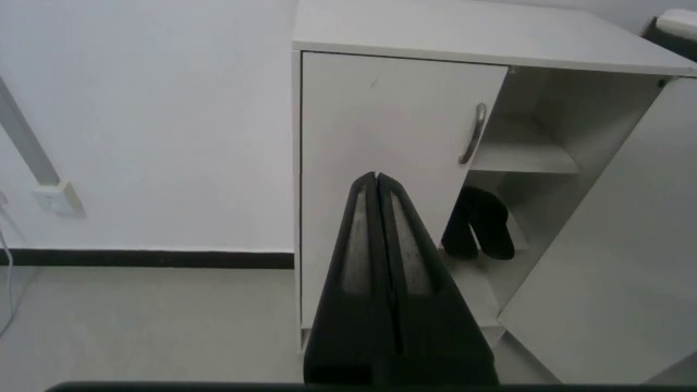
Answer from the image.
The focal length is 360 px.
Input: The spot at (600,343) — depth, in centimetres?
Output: 57.7 centimetres
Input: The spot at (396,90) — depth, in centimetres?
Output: 37.3 centimetres
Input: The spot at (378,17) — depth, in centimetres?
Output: 40.9 centimetres
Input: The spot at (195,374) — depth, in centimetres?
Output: 74.0 centimetres
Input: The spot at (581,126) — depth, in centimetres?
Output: 55.5 centimetres
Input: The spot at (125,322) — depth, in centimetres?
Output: 81.1 centimetres
